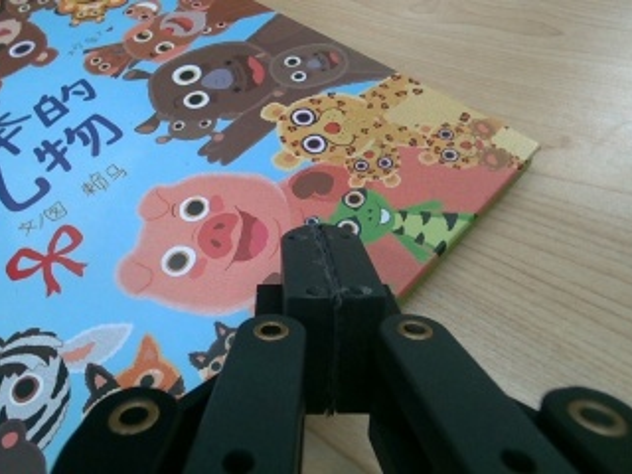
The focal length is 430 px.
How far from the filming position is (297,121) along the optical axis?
0.494 ft

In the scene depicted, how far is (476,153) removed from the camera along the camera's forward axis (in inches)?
5.66

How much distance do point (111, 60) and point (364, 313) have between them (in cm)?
16.2

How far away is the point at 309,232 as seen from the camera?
9.9 centimetres

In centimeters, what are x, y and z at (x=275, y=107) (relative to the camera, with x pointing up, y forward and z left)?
(4.7, 15.4, 1.5)

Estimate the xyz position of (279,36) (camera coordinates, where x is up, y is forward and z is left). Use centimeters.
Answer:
(8.4, 17.8, 1.5)

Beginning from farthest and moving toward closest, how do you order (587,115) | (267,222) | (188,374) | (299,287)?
(587,115)
(267,222)
(188,374)
(299,287)

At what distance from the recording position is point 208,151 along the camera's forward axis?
14.3 cm

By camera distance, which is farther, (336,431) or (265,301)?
(336,431)

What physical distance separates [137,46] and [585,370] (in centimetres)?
19.6

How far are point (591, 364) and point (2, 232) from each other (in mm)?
172

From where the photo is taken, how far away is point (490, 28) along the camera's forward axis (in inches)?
7.58

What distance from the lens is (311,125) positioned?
150 millimetres

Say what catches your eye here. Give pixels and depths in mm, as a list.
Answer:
- cover (64,178): 138 mm

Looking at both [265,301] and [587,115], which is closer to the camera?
[265,301]

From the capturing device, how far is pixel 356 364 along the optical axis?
0.076 meters

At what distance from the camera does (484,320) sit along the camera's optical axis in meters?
0.122

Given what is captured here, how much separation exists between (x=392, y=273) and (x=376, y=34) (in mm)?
130
